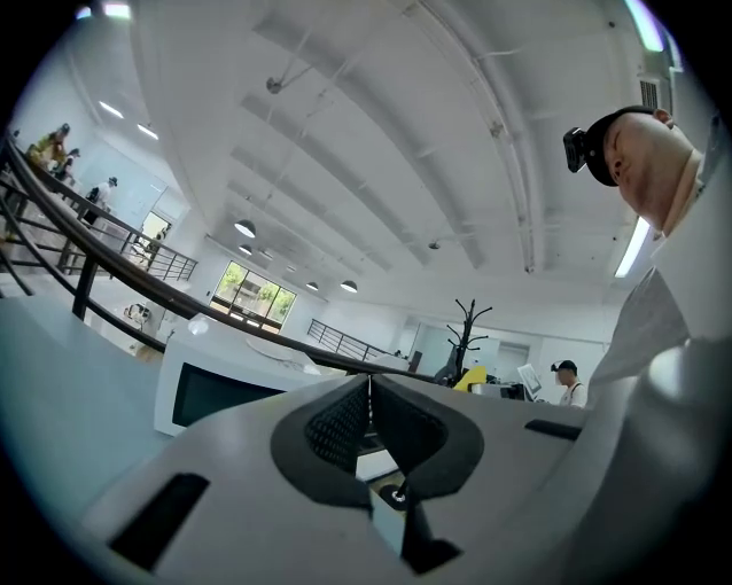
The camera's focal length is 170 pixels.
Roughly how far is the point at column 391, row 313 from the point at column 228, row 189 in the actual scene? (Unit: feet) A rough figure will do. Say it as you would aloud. twenty feet
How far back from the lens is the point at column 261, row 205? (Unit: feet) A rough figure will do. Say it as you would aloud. fourteen feet
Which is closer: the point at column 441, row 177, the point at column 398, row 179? the point at column 441, row 177
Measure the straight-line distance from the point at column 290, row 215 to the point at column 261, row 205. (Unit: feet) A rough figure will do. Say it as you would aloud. three feet
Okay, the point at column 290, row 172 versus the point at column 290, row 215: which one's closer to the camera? the point at column 290, row 172
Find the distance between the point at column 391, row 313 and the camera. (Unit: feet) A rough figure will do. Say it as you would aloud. eighteen feet
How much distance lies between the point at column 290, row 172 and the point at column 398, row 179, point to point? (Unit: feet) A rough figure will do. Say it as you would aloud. eight feet
